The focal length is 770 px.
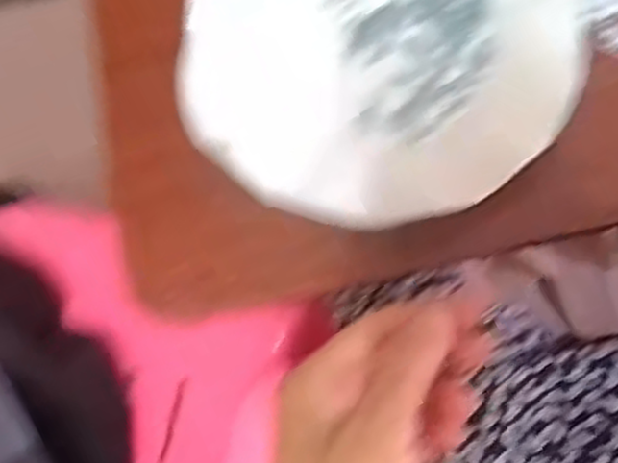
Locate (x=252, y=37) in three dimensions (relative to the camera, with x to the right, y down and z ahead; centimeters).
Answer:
(-2.7, -9.5, 38.7)

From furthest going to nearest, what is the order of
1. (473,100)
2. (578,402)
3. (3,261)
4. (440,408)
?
(3,261), (578,402), (473,100), (440,408)

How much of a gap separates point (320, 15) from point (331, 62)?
2.8cm

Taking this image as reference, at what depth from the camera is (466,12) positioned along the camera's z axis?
1.266 ft

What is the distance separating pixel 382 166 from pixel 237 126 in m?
0.070

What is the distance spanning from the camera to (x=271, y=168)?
0.363 metres

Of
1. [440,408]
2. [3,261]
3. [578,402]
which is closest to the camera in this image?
[440,408]

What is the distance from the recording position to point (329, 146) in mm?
370

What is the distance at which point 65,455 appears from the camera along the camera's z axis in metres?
0.571

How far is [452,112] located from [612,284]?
53.2 cm

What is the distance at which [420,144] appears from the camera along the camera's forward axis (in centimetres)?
36.7

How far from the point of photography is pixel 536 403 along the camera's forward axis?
43.4cm

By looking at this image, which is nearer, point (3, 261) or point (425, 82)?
point (425, 82)

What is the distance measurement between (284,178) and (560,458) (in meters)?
0.231

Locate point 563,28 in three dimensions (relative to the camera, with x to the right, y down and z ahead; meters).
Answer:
(0.125, -0.100, 0.366)

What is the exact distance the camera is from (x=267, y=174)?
0.361 metres

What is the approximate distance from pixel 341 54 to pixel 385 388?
18.3 cm

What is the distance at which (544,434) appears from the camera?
1.423 feet

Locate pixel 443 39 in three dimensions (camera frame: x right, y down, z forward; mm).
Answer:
(68, -97, 385)

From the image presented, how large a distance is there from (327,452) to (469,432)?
18.6 centimetres

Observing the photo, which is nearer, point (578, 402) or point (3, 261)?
point (578, 402)

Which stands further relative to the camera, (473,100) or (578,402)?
(578,402)

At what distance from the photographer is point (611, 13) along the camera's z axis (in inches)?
14.65
